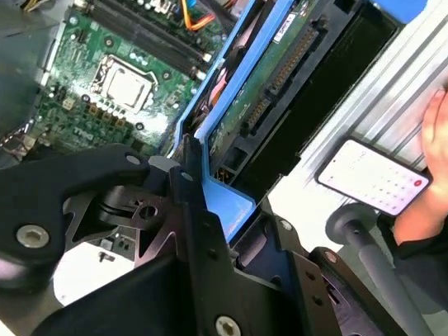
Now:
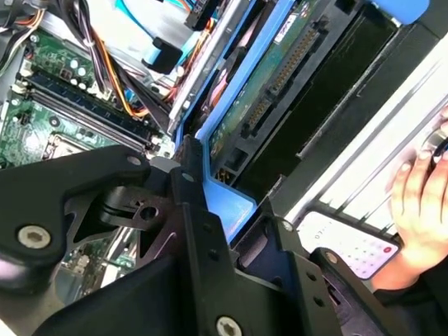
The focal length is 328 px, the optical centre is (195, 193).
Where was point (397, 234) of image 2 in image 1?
[426, 169]
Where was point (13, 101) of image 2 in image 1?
[71, 20]
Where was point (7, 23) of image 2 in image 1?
out of view
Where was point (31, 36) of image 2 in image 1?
out of view
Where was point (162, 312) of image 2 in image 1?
on the gripper
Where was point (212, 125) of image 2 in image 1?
moved
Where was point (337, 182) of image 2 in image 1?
[373, 111]
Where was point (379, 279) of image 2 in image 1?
[404, 222]
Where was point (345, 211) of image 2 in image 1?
[379, 142]
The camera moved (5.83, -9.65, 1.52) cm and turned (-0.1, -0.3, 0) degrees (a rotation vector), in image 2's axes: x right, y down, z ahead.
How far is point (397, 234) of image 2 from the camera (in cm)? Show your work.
Match in image 1: (426, 169)
Lens distortion: small
Without the rotation = (426, 169) rotated by (0.1, 0.3, 0) degrees = (429, 168)
Disparity in y = 168 − 234 = -66 px
Pixels from centre = 168 − 193 = -25 px
Depth = (focal length × move down − pixels from centre × move ahead) / disparity = (328 × (-9.65) − (-25) × 1.52) / (-66) = (-3165.2 − (-38)) / (-66) = -3127.2 / (-66) = 47.4 cm
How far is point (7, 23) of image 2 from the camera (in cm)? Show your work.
Match in image 1: out of view, so can't triangulate
Estimated depth ≈ 25.2 cm
